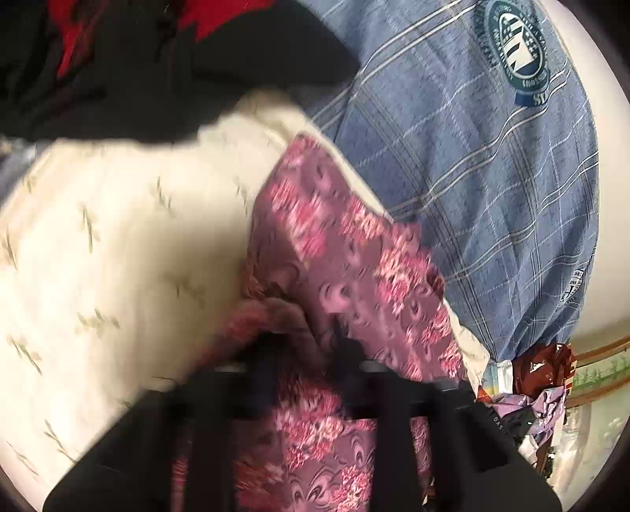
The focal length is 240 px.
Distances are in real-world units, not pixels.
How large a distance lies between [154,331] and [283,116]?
0.211 metres

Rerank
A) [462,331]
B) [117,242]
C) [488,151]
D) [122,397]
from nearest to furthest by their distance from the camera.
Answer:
[122,397] < [117,242] < [488,151] < [462,331]

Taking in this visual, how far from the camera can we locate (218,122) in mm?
166

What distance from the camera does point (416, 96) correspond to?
0.184m

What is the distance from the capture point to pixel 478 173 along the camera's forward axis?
223mm

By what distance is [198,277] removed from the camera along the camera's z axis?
136mm

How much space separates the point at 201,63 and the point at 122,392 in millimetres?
217

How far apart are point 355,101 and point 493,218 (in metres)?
0.237

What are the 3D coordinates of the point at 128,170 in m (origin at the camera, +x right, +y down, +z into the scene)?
(-0.112, -0.056, 0.117)

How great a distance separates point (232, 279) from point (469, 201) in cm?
28.5

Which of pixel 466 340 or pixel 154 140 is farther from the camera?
pixel 466 340

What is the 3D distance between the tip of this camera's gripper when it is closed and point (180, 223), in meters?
0.097

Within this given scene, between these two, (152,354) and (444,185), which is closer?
(152,354)

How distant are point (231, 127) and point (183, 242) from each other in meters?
0.106

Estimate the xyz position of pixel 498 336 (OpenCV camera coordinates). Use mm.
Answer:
(468, 189, 427)

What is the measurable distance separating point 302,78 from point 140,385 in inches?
9.58

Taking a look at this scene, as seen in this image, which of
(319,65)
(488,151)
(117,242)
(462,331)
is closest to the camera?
(117,242)

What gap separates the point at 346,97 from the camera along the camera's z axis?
198 millimetres

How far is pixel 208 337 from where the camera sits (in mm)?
129

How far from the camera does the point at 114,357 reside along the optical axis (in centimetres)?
9.4

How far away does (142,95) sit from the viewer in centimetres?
10.9

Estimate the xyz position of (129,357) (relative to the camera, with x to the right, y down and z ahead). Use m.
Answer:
(-0.096, 0.054, 0.099)

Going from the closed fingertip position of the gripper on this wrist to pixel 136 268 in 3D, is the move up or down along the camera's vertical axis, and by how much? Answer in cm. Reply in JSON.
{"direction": "up", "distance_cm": 2.9}

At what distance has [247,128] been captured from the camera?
0.185 m

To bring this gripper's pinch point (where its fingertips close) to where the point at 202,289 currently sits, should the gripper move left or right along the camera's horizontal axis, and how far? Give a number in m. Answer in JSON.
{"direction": "left", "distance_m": 0.061}

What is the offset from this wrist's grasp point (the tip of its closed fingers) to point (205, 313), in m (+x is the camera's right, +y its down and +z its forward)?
(-0.059, -0.002, 0.002)

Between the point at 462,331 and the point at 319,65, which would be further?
the point at 462,331
